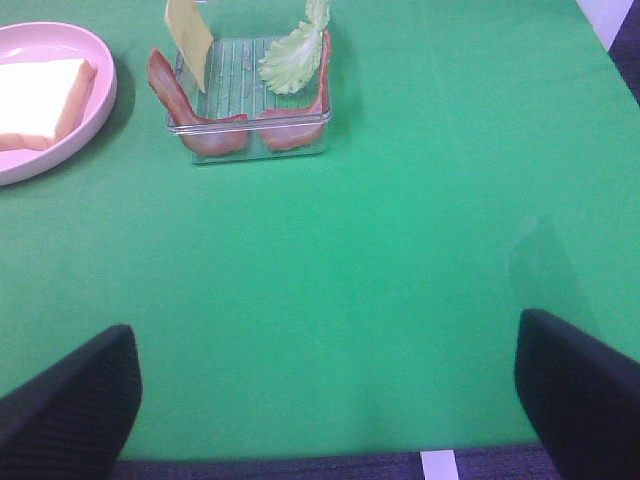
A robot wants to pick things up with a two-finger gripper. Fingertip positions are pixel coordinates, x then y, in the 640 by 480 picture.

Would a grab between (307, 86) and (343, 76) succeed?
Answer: Yes

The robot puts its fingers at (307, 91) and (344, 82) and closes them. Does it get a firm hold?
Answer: Yes

